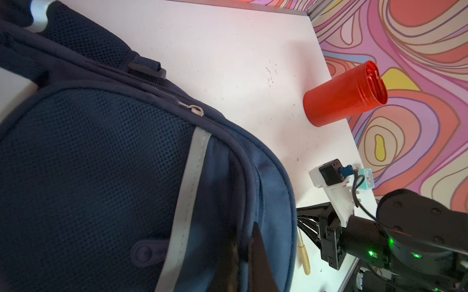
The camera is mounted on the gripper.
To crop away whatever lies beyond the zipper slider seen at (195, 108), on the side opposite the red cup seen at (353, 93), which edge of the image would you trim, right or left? left
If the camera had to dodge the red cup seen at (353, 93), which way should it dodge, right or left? left
